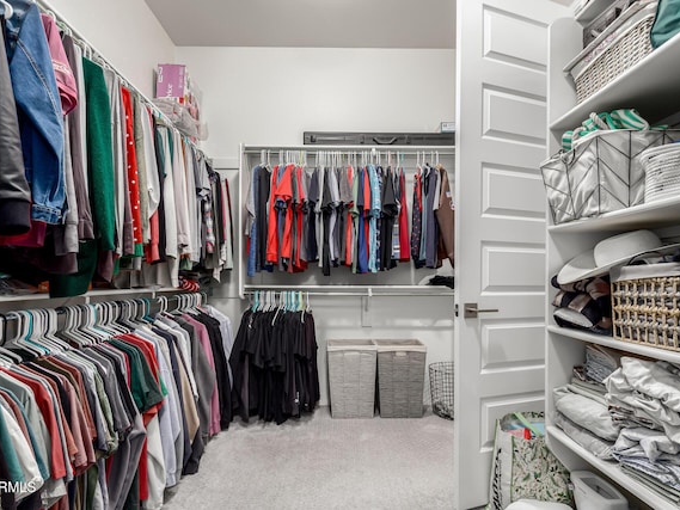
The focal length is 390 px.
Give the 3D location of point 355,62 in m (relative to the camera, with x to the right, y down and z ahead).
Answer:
(0.13, -1.60, 3.27)

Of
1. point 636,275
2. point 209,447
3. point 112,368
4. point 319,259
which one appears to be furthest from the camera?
point 319,259

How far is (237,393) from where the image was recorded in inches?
107

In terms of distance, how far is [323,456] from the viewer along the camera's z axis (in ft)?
7.32

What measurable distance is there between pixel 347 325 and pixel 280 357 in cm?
70

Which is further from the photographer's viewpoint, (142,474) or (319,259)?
(319,259)

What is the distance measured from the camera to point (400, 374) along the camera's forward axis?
2.82 meters

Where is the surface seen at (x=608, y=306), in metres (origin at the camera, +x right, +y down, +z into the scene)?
(0.83, 0.16, 1.23)

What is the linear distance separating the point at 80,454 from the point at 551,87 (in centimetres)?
196

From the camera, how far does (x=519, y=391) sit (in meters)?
1.80

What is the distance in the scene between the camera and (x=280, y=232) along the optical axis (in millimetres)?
2829

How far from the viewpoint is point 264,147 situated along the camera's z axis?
9.84 ft

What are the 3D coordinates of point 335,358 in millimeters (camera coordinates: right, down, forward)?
(-37, 759, 2867)

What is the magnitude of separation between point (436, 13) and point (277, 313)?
7.93 feet

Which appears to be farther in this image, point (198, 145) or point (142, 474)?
point (198, 145)

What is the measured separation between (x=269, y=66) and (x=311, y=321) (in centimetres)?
213

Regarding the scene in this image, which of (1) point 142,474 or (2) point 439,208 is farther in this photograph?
(2) point 439,208

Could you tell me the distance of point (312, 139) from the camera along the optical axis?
310 centimetres

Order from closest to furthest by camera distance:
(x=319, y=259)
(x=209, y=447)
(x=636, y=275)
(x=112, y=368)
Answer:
(x=636, y=275), (x=112, y=368), (x=209, y=447), (x=319, y=259)

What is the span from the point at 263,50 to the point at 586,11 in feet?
8.33

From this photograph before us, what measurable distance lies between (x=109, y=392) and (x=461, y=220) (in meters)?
1.53

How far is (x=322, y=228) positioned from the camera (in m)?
2.86

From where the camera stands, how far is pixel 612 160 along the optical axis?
3.65ft
